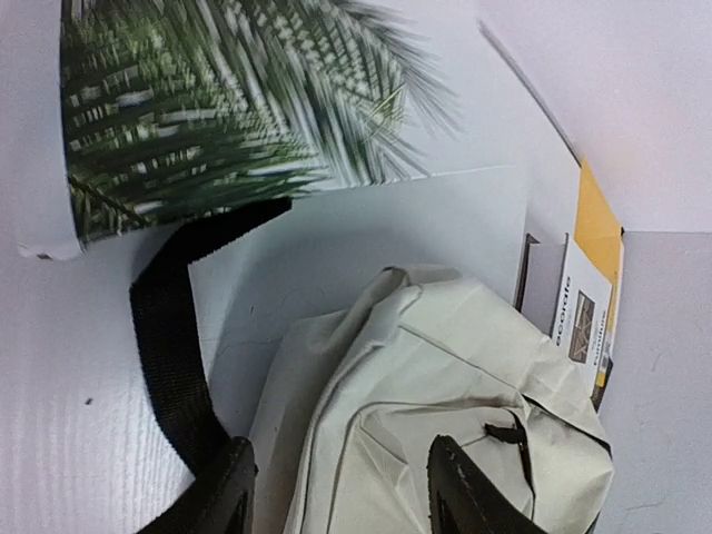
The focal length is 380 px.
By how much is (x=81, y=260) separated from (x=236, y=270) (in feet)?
0.223

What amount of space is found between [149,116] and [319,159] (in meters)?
0.068

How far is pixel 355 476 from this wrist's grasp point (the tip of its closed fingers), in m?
0.066

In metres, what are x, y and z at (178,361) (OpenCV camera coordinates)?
(-0.071, 0.043, 0.147)

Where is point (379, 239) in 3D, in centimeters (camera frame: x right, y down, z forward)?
(1.9, -1.2, 21.9)

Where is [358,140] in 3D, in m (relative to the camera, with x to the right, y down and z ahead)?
(0.005, -0.052, 0.159)

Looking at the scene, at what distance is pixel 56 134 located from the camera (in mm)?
85

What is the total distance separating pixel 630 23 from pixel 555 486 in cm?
44.7

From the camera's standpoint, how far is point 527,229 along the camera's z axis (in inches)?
13.74

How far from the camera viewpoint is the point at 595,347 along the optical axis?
405 mm

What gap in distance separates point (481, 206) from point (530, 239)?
0.099m

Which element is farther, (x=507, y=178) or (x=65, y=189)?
(x=507, y=178)

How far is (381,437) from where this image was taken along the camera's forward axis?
0.155 metres

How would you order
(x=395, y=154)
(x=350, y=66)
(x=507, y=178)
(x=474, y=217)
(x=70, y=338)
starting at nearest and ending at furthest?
(x=70, y=338) → (x=350, y=66) → (x=395, y=154) → (x=474, y=217) → (x=507, y=178)

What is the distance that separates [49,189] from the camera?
86 millimetres

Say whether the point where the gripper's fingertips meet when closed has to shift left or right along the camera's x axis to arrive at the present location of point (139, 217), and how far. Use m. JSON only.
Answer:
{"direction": "left", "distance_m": 0.064}

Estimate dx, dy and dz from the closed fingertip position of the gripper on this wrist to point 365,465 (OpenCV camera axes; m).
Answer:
(0.008, 0.037, 0.054)

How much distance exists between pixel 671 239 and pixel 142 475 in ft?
3.332

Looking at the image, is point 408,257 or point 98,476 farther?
point 408,257

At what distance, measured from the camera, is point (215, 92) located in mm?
116

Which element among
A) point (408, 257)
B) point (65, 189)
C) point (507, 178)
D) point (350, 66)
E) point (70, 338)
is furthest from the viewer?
point (507, 178)

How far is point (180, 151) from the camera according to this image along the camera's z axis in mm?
111

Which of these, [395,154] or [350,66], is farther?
[395,154]

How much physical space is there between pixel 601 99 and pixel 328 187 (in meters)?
0.442

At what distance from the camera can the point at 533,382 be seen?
26.3cm

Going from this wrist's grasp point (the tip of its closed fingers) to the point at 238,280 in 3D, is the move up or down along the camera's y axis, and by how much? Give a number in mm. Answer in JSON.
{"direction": "up", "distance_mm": 42}

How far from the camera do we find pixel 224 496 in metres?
0.076
